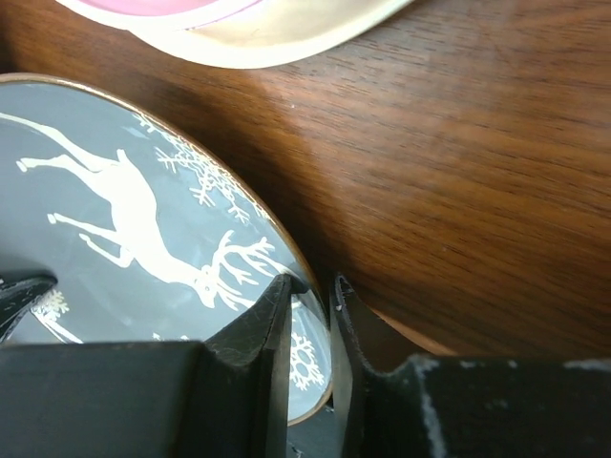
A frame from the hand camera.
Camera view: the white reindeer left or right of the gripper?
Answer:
left
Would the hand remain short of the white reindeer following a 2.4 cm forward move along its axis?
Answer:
yep
